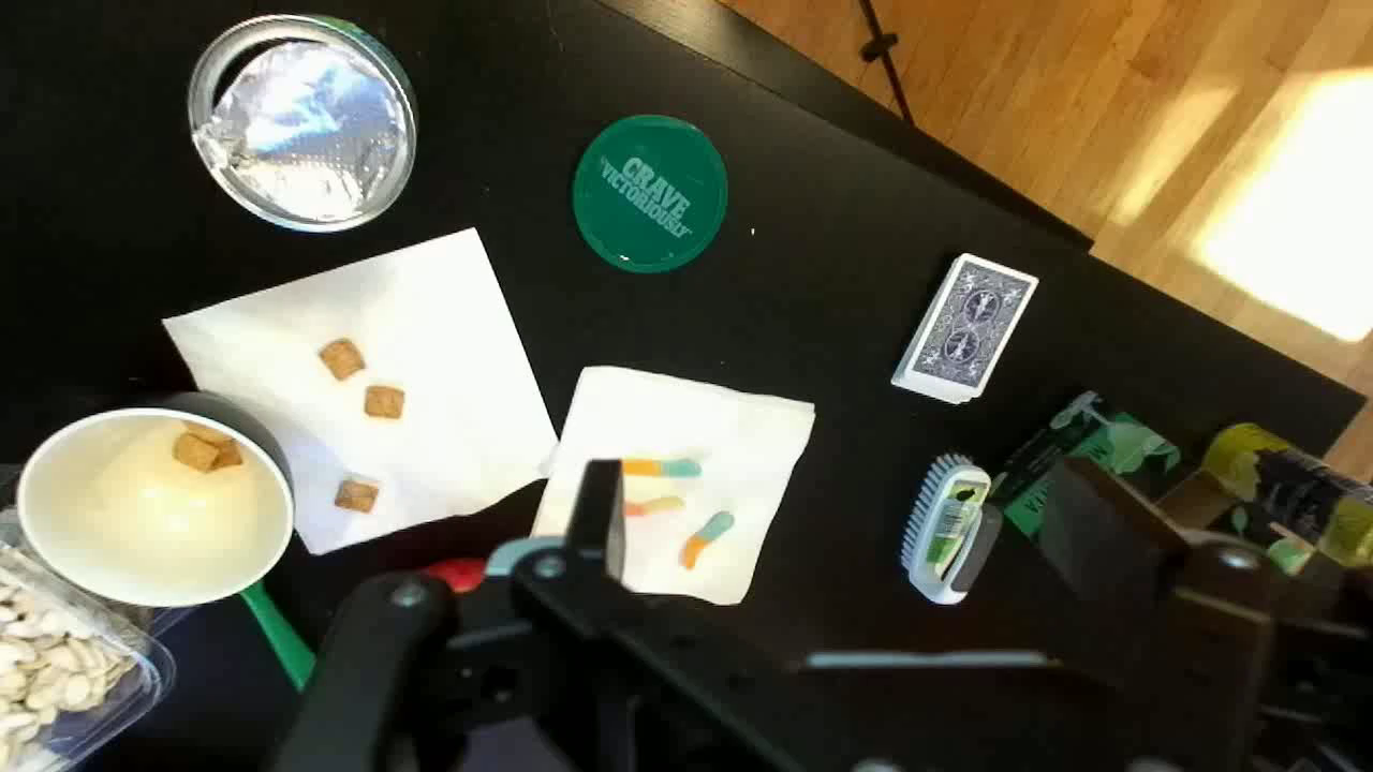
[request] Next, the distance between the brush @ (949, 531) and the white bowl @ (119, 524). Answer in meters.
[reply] Best guess: 0.513 m.
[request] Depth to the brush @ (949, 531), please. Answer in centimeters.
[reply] Roughly 57.3 cm.
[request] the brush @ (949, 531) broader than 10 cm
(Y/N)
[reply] N.
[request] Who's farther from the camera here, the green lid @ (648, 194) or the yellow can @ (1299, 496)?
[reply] My answer is the yellow can.
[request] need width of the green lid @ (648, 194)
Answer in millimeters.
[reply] About 88 mm across.
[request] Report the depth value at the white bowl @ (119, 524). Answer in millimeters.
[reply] The white bowl @ (119, 524) sits about 409 mm away.
